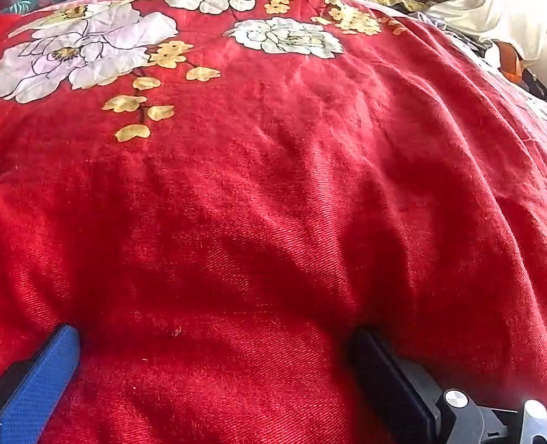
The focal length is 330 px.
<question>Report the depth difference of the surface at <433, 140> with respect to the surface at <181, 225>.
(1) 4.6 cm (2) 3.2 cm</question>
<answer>(1)</answer>
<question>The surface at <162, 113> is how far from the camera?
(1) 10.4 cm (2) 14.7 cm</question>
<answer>(2)</answer>
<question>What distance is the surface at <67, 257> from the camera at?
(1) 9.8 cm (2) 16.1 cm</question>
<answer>(1)</answer>
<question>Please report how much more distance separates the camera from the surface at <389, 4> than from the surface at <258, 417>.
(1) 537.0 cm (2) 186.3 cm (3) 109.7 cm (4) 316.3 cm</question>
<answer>(3)</answer>
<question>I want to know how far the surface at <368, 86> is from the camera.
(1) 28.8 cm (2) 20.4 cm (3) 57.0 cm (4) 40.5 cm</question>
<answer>(2)</answer>
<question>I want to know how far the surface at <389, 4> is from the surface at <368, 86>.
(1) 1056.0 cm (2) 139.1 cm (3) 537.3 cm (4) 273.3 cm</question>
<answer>(2)</answer>
